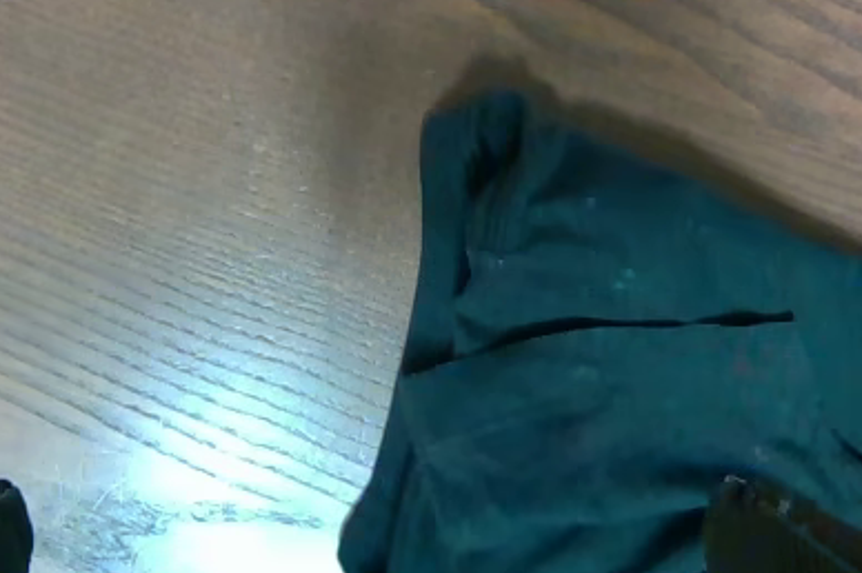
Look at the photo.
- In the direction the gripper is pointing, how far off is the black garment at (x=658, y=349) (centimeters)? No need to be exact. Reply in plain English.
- Ignoring sideways offset, the black garment at (x=658, y=349) is ahead of the fingertips along the approach axis by 14 centimetres.
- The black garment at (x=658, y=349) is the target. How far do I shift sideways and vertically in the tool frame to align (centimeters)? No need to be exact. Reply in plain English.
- In the gripper frame, pointing the fingers straight at the black garment at (x=658, y=349) calls for a shift of 10 centimetres right and 6 centimetres down.
